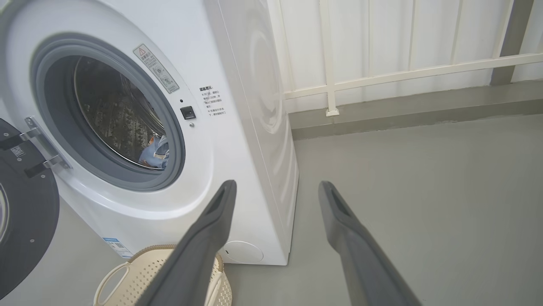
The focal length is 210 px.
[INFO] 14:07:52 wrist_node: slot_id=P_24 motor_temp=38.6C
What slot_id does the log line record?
The log line records the slot_id as P_24.
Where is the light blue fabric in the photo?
Inside the washing machine drum
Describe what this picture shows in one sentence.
A gripper's two dark fingers reach toward a white front-loading washing machine with its door open, with a cream basket below it and a pale railing along the edge of a grey floor.
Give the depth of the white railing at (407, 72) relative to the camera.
Approx. 107.2cm
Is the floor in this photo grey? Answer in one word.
Yes
